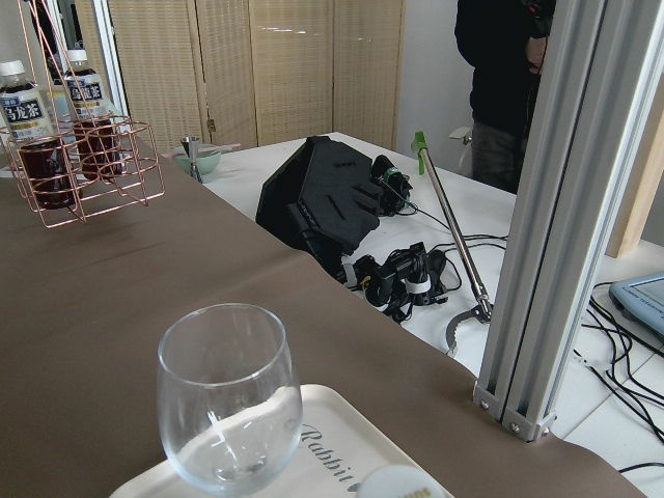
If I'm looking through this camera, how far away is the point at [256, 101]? 83.9 inches
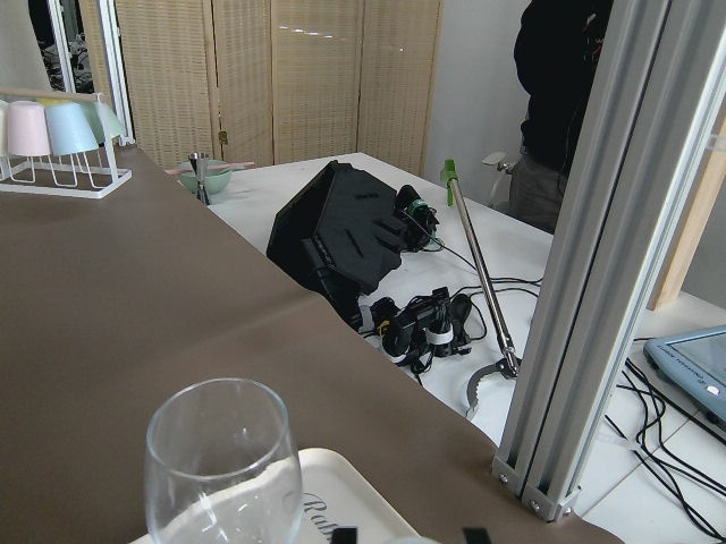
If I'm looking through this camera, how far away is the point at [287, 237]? 32.6 inches
